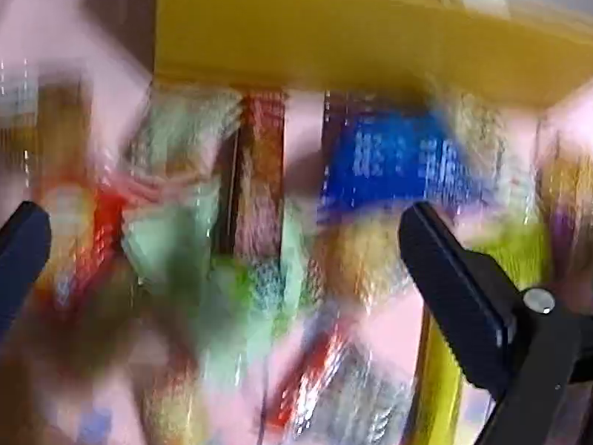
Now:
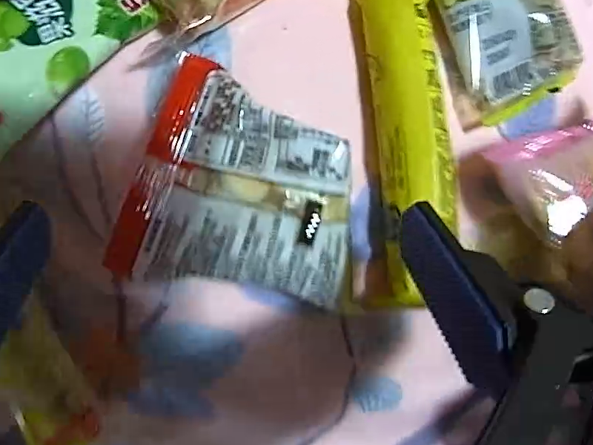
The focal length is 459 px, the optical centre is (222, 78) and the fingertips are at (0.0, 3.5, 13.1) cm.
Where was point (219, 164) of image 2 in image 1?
[347, 389]
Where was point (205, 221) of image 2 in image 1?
[332, 416]
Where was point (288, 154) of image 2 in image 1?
[383, 390]
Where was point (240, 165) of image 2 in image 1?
[358, 392]
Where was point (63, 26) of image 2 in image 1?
[279, 298]
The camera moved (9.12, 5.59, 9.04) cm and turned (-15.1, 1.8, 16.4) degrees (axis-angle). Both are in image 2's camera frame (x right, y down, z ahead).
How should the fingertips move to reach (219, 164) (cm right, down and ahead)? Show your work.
Match in image 1: (347, 389)
Lens distortion: too large to triangulate
Depth by eye ≈ 12.8 cm
Right of the camera = (x − centre x) × depth / focal length = (219 − 222) × 12.8 / 459 = -0.1 cm
Down from the camera = (y − centre y) × depth / focal length = (164 − 78) × 12.8 / 459 = 2.4 cm
From the fingertips = (right, down, depth) − fingertips = (-0.1, 2.4, 12.8) − (0.0, 3.5, 13.1) = (-0.1, -1.1, -0.3) cm
If I closed now, would that point be between the fingertips? maybe
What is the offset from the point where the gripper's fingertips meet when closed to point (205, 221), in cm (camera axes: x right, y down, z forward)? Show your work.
Match in image 1: (332, 416)
Lens distortion: too large to triangulate
Depth by eye ≈ 12.4 cm
Right of the camera = (x − centre x) × depth / focal length = (205 − 222) × 12.4 / 459 = -0.5 cm
Down from the camera = (y − centre y) × depth / focal length = (221 − 78) × 12.4 / 459 = 3.9 cm
From the fingertips = (right, down, depth) − fingertips = (-0.5, 3.9, 12.4) − (0.0, 3.5, 13.1) = (-0.5, 0.4, -0.7) cm
If I closed now, would that point be between the fingertips? yes
